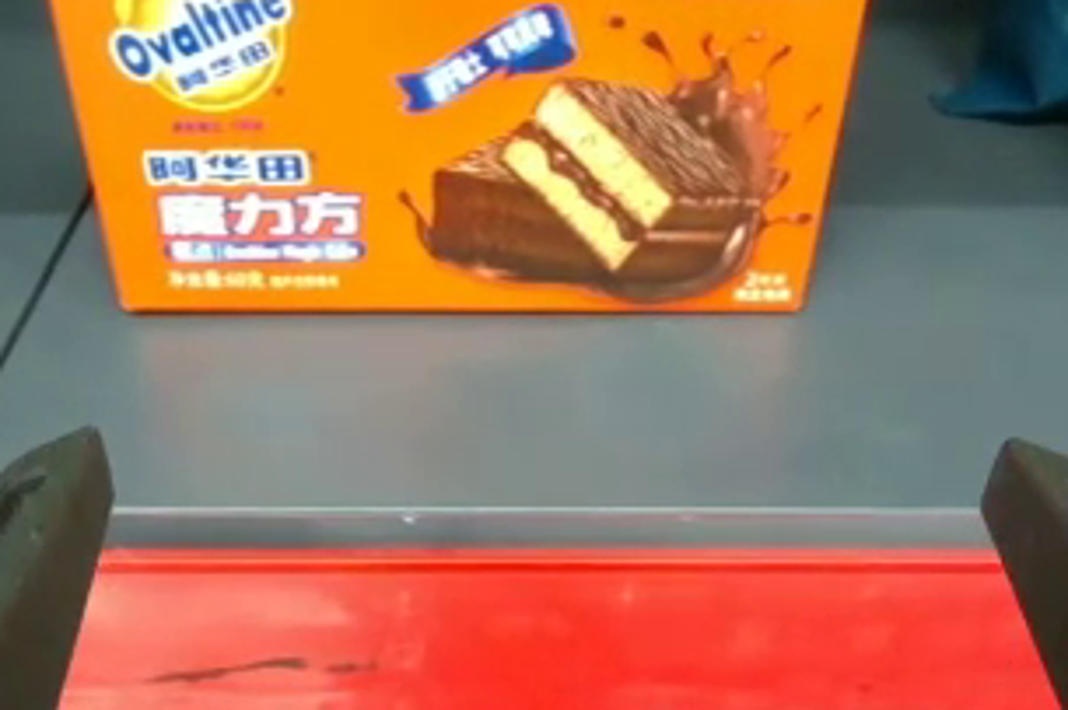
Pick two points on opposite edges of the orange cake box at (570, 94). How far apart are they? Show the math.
Physical span ≈ 18.4 cm
Edges: (71, 94), (845, 94)
Apparent span = 845 − 71 = 774 px
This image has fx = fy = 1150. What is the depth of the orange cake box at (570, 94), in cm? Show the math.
Distance from the camera = focal length × physical span ÷ apparent span = 1150 × 18.4 ÷ 774 = 27.3 cm
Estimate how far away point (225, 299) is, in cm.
30.1
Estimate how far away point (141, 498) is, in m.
0.245
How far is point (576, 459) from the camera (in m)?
0.256
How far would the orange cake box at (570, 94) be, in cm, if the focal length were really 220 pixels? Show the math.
Distance from the camera = focal length × physical span ÷ apparent span = 220 × 18.4 ÷ 774 = 5.2 cm
